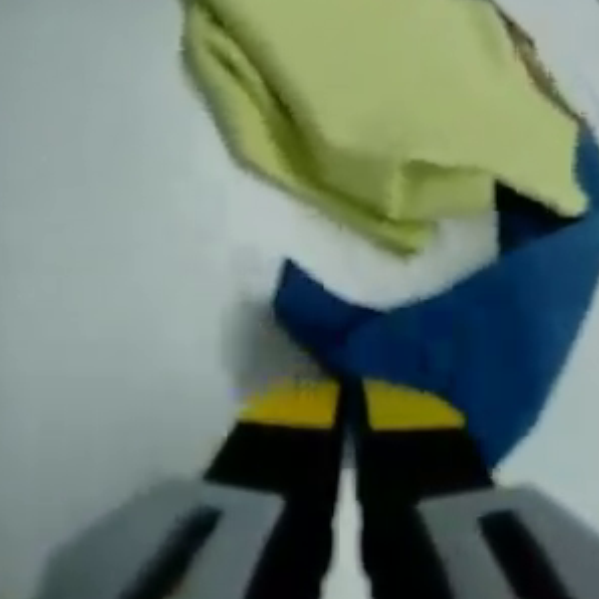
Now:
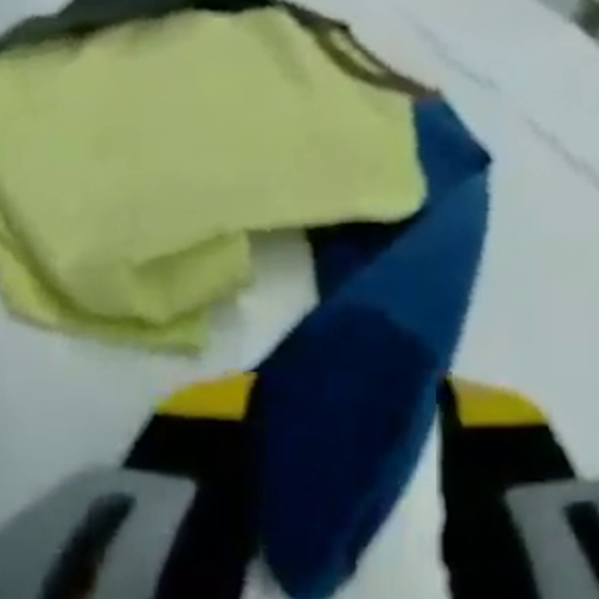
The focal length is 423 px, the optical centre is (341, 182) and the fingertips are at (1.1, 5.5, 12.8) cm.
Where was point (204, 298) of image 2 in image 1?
[441, 210]
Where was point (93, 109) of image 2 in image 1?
[340, 13]
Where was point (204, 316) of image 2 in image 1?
[426, 227]
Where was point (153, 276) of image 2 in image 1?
[408, 177]
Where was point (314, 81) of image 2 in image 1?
[511, 77]
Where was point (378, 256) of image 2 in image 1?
[545, 237]
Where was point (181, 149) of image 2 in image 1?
[416, 84]
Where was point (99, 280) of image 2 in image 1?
[369, 160]
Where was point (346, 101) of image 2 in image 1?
[533, 104]
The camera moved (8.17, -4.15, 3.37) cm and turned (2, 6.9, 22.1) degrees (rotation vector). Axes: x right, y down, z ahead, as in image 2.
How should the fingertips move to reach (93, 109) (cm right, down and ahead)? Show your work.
Same point in image 1: (340, 13)
Lens distortion: too large to triangulate
Estimated depth: about 22.8 cm
Right of the camera: about -15.4 cm
Down from the camera: about -4.6 cm
From the fingertips = (right, down, depth) - fingertips = (-15.4, -4.6, 22.8) - (1.1, 5.5, 12.8) = (-16.5, -10.1, 10.0) cm
Between the fingers? no
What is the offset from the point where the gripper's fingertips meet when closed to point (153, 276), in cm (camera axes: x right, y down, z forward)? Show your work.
Same point in image 1: (408, 177)
Lens distortion: too large to triangulate
Estimated depth: about 15.3 cm
Right of the camera: about -7.4 cm
Down from the camera: about 3.7 cm
From the fingertips = (right, down, depth) - fingertips = (-7.4, 3.7, 15.3) - (1.1, 5.5, 12.8) = (-8.5, -1.8, 2.5) cm
Between the fingers? no
